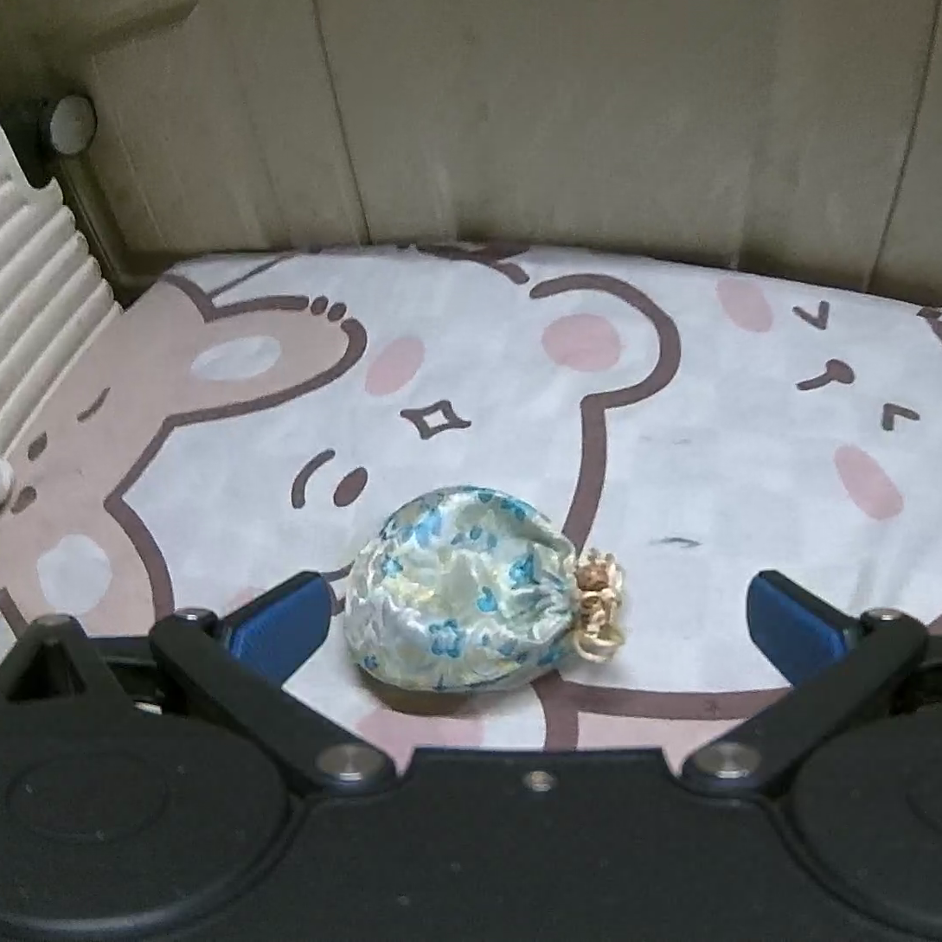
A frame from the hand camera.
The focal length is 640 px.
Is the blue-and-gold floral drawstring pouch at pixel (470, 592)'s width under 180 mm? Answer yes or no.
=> Yes.
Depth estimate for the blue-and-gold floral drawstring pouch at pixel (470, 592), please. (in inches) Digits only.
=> 8.7
